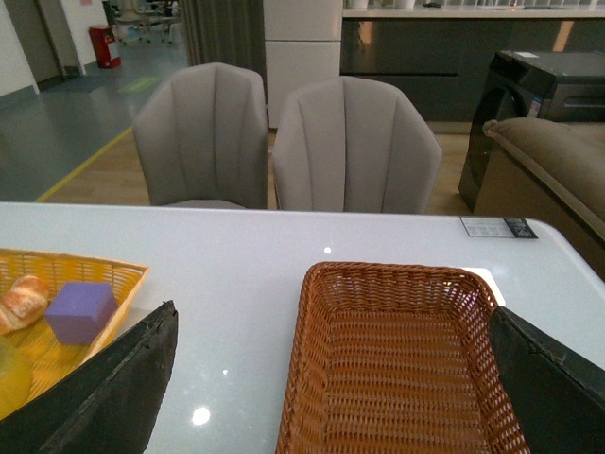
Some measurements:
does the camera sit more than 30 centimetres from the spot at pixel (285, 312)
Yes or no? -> Yes.
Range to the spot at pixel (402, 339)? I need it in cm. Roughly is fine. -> 52 centimetres.
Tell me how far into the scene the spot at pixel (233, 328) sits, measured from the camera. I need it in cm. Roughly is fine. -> 53 centimetres.
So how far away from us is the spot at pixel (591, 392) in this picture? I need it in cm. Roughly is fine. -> 7 centimetres.
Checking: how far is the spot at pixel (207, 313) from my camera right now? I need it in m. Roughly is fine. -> 0.55 metres.
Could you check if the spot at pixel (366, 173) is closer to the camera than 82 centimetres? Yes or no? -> No.
